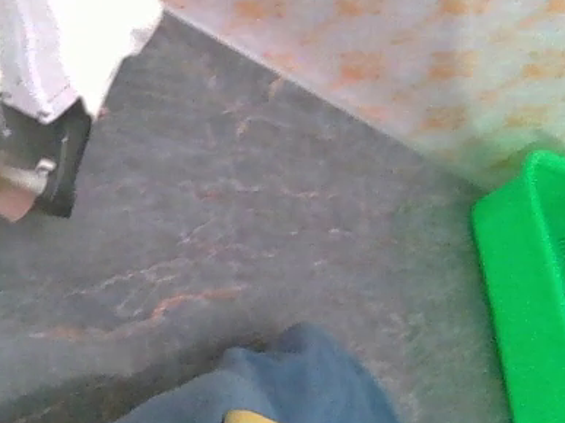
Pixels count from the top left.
Please report the distance between the lens and the spot at pixel <348, 209>. approx. 609 millimetres
Which sits closer to the camera, the spot at pixel <184, 129> or the spot at pixel <34, 83>, in this frame? the spot at pixel <34, 83>
Tell me the distance from the viewpoint to the spot at pixel <22, 212>. approx. 332 millimetres
What distance separates the spot at pixel <416, 91> from the camera? approx. 677 millimetres
